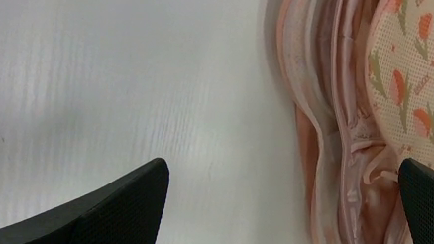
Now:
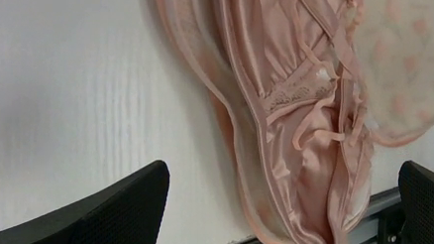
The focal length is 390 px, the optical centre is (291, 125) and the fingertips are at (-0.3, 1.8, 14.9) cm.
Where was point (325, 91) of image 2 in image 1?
[397, 135]
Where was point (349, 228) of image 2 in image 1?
out of view
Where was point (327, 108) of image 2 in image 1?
[395, 152]
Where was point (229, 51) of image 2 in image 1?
[330, 81]
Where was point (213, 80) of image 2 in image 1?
[311, 107]
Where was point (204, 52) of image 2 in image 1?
[306, 82]
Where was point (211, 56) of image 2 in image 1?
[311, 86]
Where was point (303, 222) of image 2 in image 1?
out of view
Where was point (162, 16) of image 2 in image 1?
[279, 48]
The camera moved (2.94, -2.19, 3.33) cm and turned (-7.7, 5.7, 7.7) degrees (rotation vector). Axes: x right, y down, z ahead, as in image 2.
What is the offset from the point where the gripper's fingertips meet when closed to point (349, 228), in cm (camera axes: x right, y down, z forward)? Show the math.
Same point in image 1: out of view, so can't triangulate
Depth by eye ≈ 36.6 cm
Right of the camera = (x - centre x) × depth / focal length = (349 - 291) × 36.6 / 390 = 5.4 cm
Down from the camera = (y - centre y) × depth / focal length = (228 - 125) × 36.6 / 390 = 9.7 cm
From the fingertips = (right, down, depth) - fingertips = (5.4, 9.7, 36.6) - (-0.3, 1.8, 14.9) = (5.7, 7.9, 21.7) cm
Between the fingers? no
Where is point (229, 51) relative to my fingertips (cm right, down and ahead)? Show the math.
Same point in image 1: (330, 81)
Lens distortion: small
Corrected for the turn = (330, 81) rotated by (7.7, -5.7, -7.7) degrees = (282, 25)
Disparity in x = 282 - 229 = 53 px
Pixels from centre = 282 - 291 = -9 px
Depth = (focal length × move right - pixels from centre × move ahead) / disparity = (390 × 2.94 - (-9) × 3.33) / 53 = (1146.6 - (-29.97)) / 53 = 1176.57 / 53 = 22.2 cm
Right of the camera = (x - centre x) × depth / focal length = (229 - 291) × 22.2 / 390 = -3.5 cm
Down from the camera = (y - centre y) × depth / focal length = (51 - 125) × 22.2 / 390 = -4.2 cm
From the fingertips = (right, down, depth) - fingertips = (-3.5, -4.2, 22.2) - (-0.3, 1.8, 14.9) = (-3.2, -6.0, 7.3) cm
Between the fingers? no
